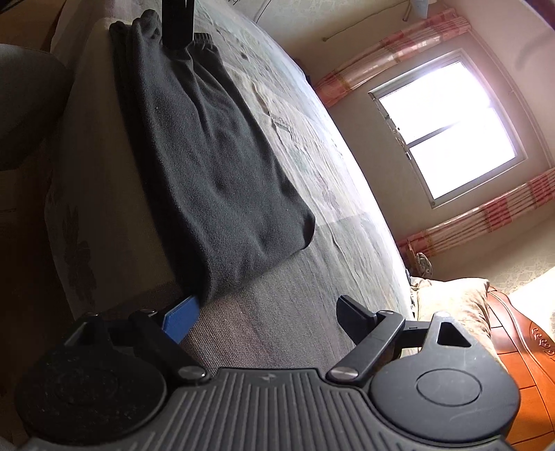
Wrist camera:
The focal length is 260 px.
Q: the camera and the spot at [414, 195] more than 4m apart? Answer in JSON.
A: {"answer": false}
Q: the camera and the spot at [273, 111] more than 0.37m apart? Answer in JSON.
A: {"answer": true}
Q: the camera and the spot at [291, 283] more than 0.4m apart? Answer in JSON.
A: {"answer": false}
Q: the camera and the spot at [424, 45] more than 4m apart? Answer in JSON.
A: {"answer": false}
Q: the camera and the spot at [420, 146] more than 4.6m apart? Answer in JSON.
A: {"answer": false}
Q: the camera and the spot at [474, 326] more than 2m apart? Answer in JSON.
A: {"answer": false}
